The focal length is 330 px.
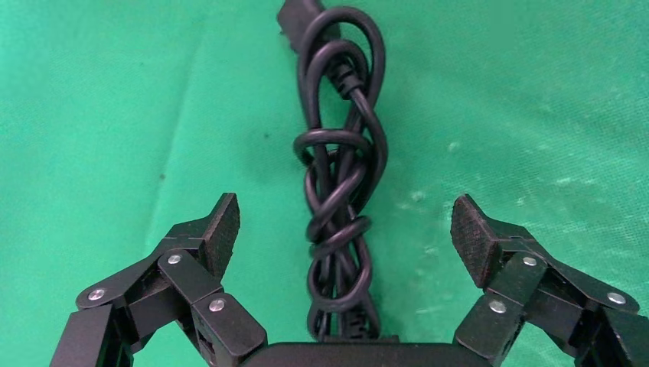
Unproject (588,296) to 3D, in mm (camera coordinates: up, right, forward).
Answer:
(-30, 73, 91)

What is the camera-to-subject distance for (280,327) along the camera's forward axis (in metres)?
0.203

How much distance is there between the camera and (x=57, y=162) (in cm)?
21.4

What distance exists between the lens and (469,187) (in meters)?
0.169

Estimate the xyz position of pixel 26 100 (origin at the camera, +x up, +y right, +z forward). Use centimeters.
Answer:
(5.6, -19.1, 21.1)

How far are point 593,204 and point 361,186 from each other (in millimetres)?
112

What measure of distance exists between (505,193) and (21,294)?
0.325m

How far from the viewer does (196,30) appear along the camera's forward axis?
0.600 feet

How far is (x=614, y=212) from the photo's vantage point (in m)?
0.158

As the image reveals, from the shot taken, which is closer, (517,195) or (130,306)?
(130,306)

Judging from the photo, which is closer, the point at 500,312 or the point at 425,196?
the point at 500,312

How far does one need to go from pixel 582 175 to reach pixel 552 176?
0.013 metres

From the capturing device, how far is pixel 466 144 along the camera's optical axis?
0.545 ft

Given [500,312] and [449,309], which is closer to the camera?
[500,312]

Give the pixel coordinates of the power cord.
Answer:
[340, 191]

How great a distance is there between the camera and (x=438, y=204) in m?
0.174

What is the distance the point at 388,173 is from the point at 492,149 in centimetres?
5.2

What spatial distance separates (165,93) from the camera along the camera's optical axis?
0.192 metres
